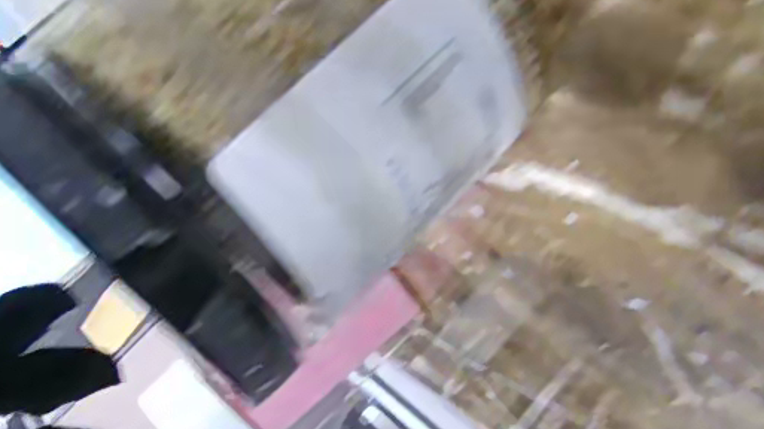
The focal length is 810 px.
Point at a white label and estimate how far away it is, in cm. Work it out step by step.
Location: (383, 134)
Opposite edges: (265, 244), (502, 33)
Apparent size = √((502 - 265)² + (244 - 33)²) = 317 px
Physical size ≈ 5.7 cm
Depth = focal length · physical size / apparent size = 810 · 5.7 / 317 = 14.6 cm
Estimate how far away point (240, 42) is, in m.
0.14
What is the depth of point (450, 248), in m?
0.30
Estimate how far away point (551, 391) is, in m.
0.35
